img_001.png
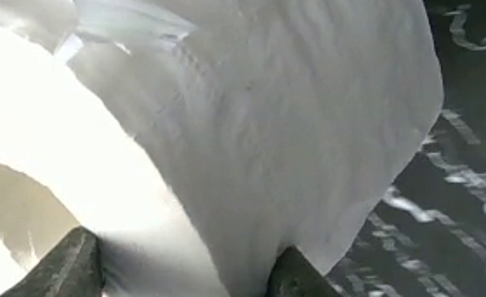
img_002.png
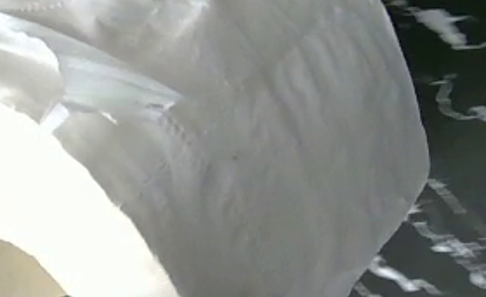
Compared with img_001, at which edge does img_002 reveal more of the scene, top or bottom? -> Top
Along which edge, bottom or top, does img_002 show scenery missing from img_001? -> Top
